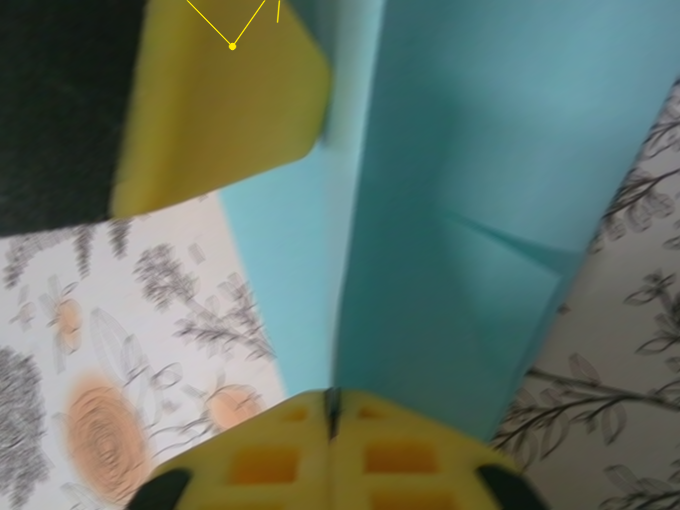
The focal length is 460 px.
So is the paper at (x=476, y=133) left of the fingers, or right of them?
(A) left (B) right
(B) right
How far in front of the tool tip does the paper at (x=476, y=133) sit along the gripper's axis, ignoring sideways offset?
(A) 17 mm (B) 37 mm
(A) 17 mm
